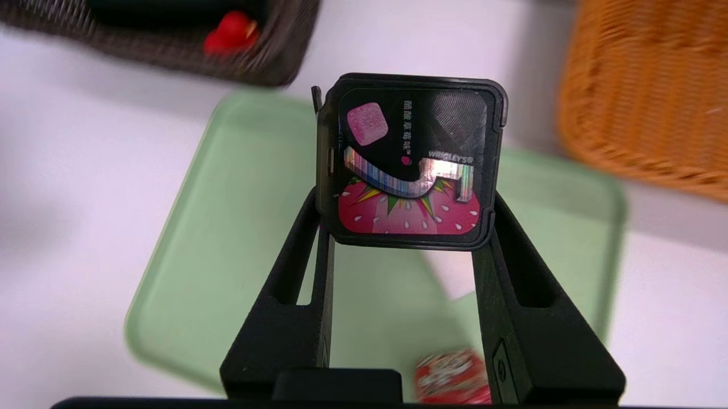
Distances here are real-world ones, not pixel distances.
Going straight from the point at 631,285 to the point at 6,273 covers 57 cm.
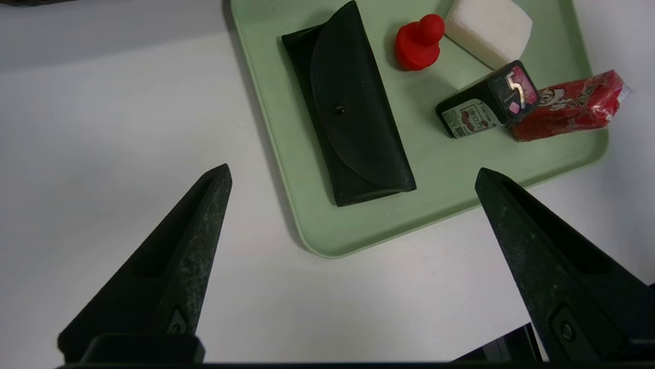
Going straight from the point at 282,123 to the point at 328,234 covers 11 cm.
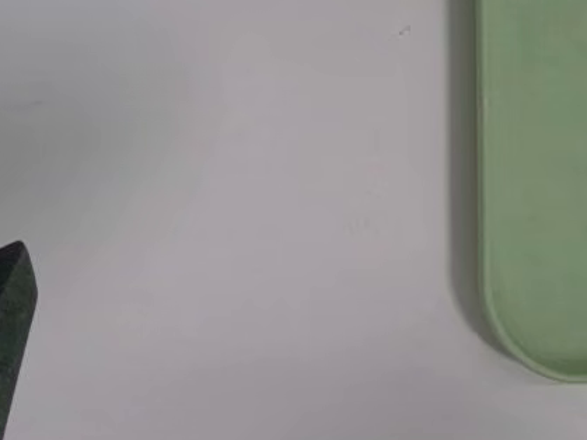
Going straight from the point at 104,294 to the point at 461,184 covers 12 cm.
